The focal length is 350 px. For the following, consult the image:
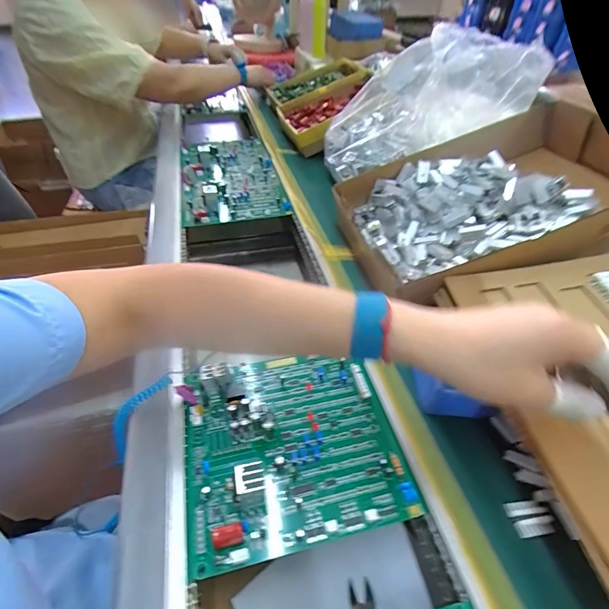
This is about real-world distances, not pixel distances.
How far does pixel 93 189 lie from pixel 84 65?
0.375 m

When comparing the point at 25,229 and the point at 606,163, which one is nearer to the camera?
the point at 606,163

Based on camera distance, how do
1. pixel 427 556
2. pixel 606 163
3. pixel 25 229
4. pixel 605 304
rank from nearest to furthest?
pixel 427 556 < pixel 605 304 < pixel 606 163 < pixel 25 229

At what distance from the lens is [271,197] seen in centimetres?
67.5

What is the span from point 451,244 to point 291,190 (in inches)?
12.50

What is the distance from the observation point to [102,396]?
593mm

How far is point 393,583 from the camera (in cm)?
32.2

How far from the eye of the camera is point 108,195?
1121 mm

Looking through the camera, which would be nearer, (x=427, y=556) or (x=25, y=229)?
(x=427, y=556)

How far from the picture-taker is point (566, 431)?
24.6 cm

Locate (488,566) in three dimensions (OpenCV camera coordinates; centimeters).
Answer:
(13.5, 19.3, 26.2)

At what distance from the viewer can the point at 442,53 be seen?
0.578 meters

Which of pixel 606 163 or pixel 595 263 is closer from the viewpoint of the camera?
pixel 595 263

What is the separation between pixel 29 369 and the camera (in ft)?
0.642

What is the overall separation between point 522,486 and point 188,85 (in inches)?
43.72

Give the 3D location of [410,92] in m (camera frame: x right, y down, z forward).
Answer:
(0.185, -0.371, 0.620)

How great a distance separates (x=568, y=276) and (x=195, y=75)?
1009mm

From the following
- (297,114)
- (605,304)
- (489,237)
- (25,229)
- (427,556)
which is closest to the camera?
(427,556)

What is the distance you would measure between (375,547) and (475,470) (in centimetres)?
12.3

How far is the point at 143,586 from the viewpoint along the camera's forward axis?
0.245 meters

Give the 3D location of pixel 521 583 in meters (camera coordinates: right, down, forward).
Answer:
(0.155, 0.200, 0.254)

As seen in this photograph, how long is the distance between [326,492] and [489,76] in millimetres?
696

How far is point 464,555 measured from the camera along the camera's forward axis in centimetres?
26.7
